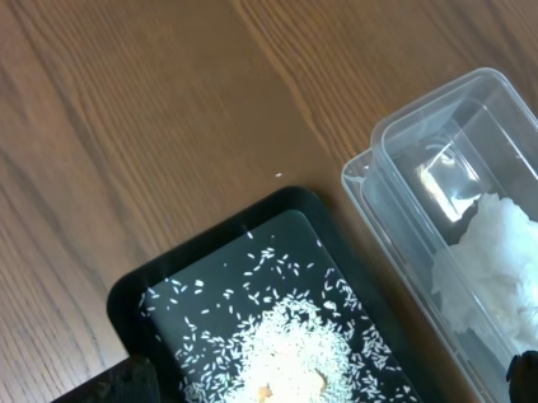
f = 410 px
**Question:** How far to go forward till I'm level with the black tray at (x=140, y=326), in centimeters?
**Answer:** 19.6 cm

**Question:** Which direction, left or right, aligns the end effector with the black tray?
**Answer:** Left

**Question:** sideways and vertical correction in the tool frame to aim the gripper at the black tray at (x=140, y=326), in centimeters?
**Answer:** Left 15.5 cm and down 14.6 cm

